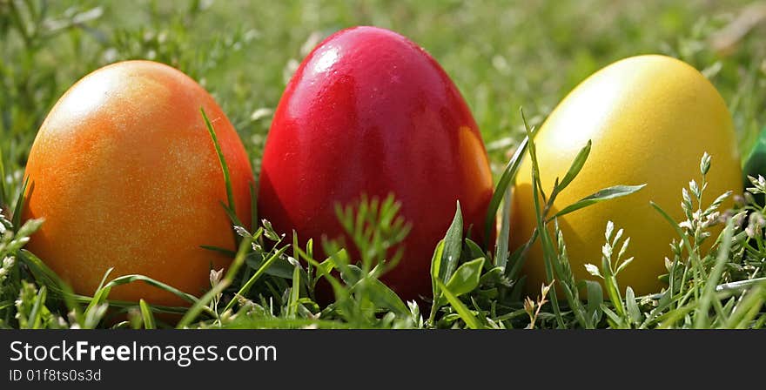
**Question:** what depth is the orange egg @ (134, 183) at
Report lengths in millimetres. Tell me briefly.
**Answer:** Looks like 241 millimeters.

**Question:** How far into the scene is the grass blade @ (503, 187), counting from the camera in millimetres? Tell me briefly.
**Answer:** Somewhere near 258 millimeters.

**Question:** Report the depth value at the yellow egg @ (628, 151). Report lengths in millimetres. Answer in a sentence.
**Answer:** The camera is 252 millimeters from the yellow egg @ (628, 151).

